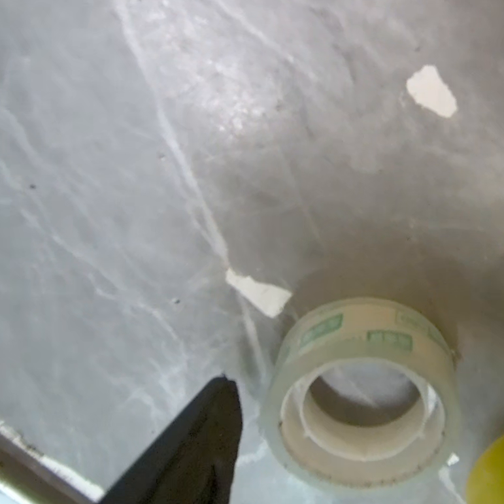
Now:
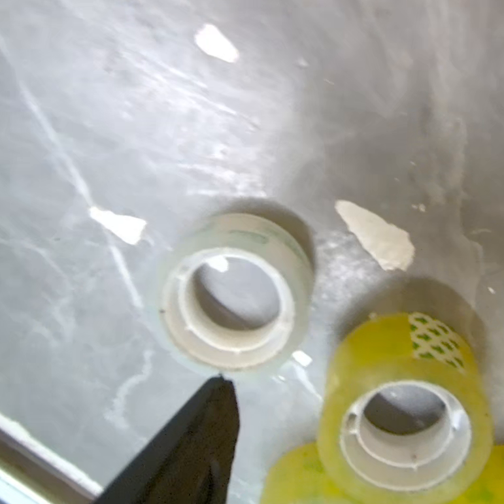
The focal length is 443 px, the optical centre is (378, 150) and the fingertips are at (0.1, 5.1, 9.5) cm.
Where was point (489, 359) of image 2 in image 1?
out of view
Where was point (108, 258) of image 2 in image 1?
[238, 329]
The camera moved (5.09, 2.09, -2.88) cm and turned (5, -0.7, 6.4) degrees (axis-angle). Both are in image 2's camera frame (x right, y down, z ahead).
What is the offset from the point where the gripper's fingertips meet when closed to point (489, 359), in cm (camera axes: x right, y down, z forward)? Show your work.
In image 1: out of view, so can't triangulate
Depth ≈ 13.6 cm
Right of the camera ≈ 3.4 cm
Down from the camera ≈ 6.0 cm
From the fingertips = (right, down, depth) - fingertips = (3.4, 6.0, 13.6) - (0.1, 5.1, 9.5) = (3.3, 0.9, 4.1) cm
Between the fingers? no
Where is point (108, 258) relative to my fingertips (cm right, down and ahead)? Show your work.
In image 1: (238, 329)
Lens distortion: small
With the camera's turn undone = (238, 329) rotated by (-5, 0.7, -6.4) degrees = (262, 390)
Disparity in x = 262 - 108 = 154 px
Pixels from centre = 262 - 378 = -116 px
Depth = (focal length · move right - pixels from centre · move ahead) / disparity = (443 · 5.09 - (-116) · (-2.88)) / 154 = (2254.87 - 334.08) / 154 = 1920.79 / 154 = 12.5 cm
Right of the camera ≈ -7.7 cm
Down from the camera ≈ 2.9 cm
From the fingertips = (right, down, depth) - fingertips = (-7.7, 2.9, 12.5) - (0.1, 5.1, 9.5) = (-7.8, -2.2, 3.0) cm
Between the fingers? no
